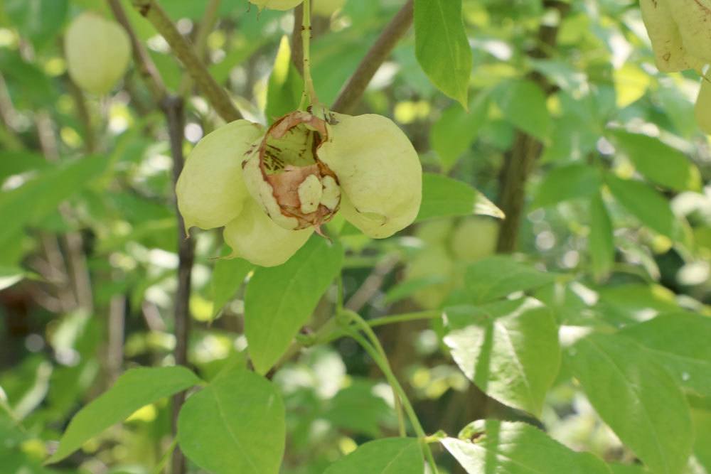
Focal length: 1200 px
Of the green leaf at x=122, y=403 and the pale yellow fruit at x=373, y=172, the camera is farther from the green leaf.
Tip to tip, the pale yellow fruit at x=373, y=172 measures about 3.1 cm.
